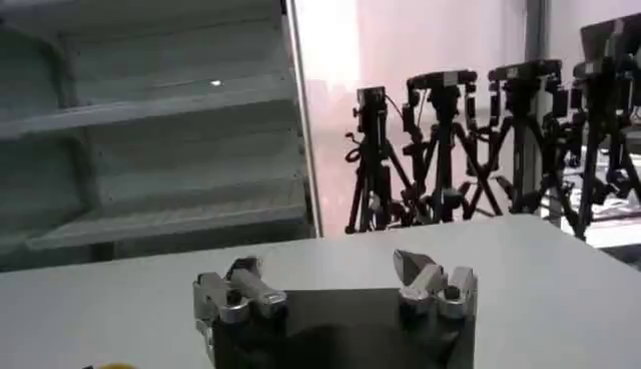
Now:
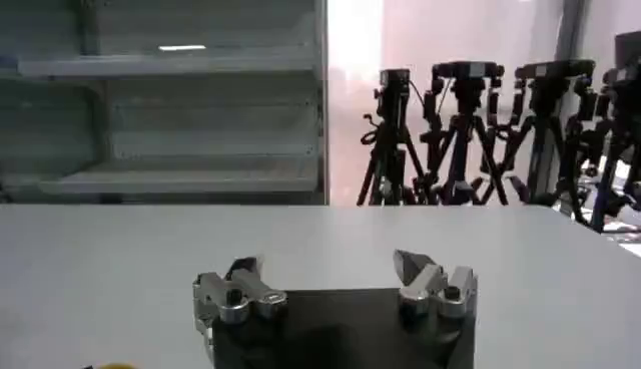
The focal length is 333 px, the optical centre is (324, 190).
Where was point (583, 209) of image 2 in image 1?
[570, 202]
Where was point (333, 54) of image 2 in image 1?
[309, 77]
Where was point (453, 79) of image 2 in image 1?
[428, 90]
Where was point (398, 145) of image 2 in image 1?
[382, 162]
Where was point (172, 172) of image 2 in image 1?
[162, 213]
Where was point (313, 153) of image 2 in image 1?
[300, 176]
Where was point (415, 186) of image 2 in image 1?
[403, 198]
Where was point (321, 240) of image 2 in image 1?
[313, 278]
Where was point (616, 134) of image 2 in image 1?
[592, 126]
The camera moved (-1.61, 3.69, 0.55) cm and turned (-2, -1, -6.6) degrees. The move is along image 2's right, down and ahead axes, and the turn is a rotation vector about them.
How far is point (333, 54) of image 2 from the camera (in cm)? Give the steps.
Same point in image 1: (309, 77)
Lens distortion: small
Without the rotation = (309, 77) rotated by (2, 1, 6.6) degrees = (329, 63)
Disparity in y = 63 − 54 = 9 px, too small to triangulate
Depth ≈ 131.3 cm
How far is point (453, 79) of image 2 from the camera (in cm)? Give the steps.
Same point in image 1: (428, 90)
Lens distortion: small
Without the rotation = (428, 90) rotated by (2, 1, 6.6) degrees = (447, 90)
Disparity in y = 90 − 79 = 11 px
Pixels from centre = 90 − 190 = -100 px
Depth = (focal length × move down − pixels from centre × move ahead) / disparity = (333 × 3.69 − (-100) × 0.55) / 11 = (1228.77 − (-55)) / 11 = 1283.77 / 11 = 116.7 cm
